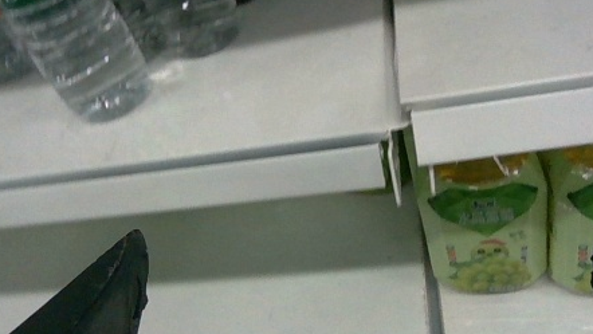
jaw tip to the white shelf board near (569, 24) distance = 0.272 m
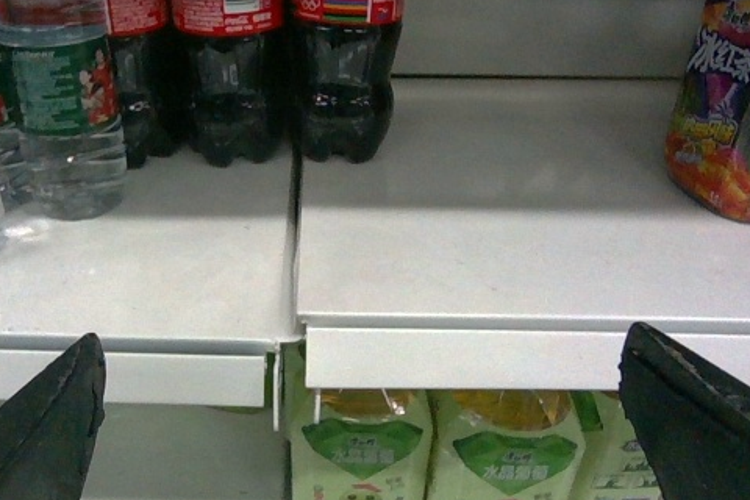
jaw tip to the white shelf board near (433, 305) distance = 0.226 m
